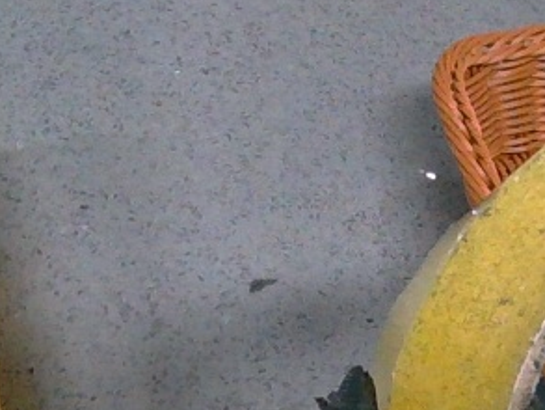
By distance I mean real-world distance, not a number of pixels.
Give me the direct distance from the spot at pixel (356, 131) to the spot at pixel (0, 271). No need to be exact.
7in

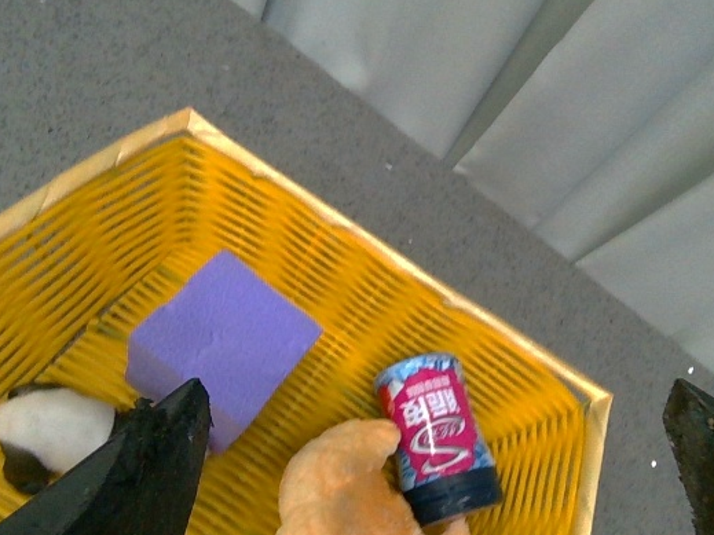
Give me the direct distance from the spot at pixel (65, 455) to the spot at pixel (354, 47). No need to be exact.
13in

